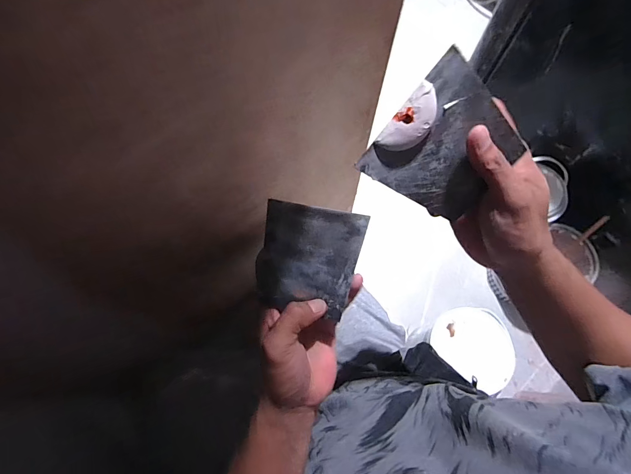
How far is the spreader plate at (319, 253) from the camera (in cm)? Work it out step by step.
Edge pixels: (301, 204), (279, 310)
Physical span ≈ 10.0 cm
Apparent span = √((301 − 279)² + (310 − 204)²) = 108 px
Focal length ≈ 330 px
Depth = focal length × physical span / apparent span = 330 × 10.0 / 108 = 30.6 cm
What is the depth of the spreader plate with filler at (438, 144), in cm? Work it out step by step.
Edge pixels: (460, 51), (359, 171)
Physical span ≈ 12.3 cm
Apparent span = √((460 − 359)² + (171 − 51)²) = 157 px
Depth = focal length × physical span / apparent span = 330 × 12.3 / 157 = 25.9 cm
